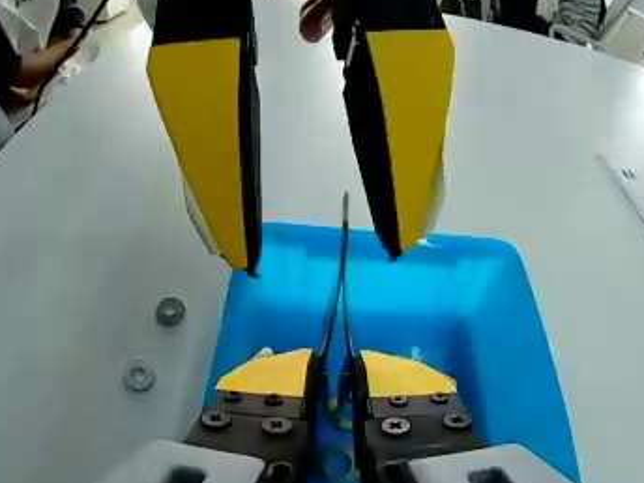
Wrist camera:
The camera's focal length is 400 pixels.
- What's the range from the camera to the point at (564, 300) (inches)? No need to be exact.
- The depth of the point at (564, 300) is 8 in.
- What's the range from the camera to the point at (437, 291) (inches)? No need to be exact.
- The depth of the point at (437, 291) is 7 in.
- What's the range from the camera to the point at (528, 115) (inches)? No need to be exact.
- The depth of the point at (528, 115) is 15 in.
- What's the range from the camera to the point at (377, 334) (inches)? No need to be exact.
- The depth of the point at (377, 334) is 7 in.
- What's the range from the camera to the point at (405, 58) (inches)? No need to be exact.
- The depth of the point at (405, 58) is 3 in.
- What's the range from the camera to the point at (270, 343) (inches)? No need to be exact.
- The depth of the point at (270, 343) is 7 in.
